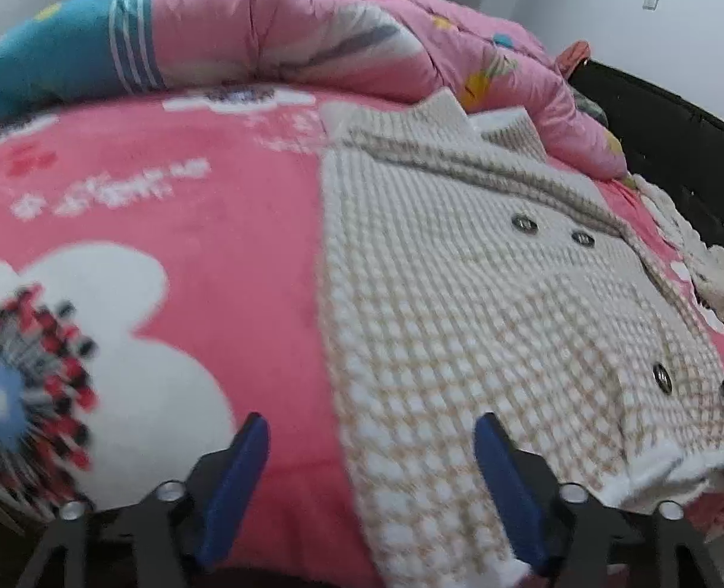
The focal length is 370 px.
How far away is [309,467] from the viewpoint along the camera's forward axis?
13.1 cm

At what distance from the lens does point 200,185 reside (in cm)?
26.0

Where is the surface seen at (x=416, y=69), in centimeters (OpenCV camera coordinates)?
(10.6, -45.5, 63.1)

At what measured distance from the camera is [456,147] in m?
0.37

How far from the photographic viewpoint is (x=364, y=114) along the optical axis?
0.40 m

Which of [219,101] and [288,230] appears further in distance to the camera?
[219,101]

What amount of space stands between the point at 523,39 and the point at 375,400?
1029 mm

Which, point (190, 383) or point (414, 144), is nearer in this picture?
point (190, 383)

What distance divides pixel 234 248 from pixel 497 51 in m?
0.77

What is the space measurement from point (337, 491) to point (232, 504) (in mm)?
64

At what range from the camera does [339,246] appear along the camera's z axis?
21.3 cm

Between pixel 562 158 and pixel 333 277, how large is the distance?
819 millimetres

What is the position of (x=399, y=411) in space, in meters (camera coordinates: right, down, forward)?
(0.015, 0.048, 0.146)

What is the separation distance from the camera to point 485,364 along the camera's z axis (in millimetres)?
176

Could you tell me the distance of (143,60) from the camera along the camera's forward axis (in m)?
0.45

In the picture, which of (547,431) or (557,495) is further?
(547,431)

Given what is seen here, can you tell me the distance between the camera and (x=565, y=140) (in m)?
0.73

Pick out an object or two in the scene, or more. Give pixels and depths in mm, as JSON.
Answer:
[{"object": "pink quilt", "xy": [343, 15], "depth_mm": 542}, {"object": "knit cardigan", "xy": [486, 287], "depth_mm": 229}]
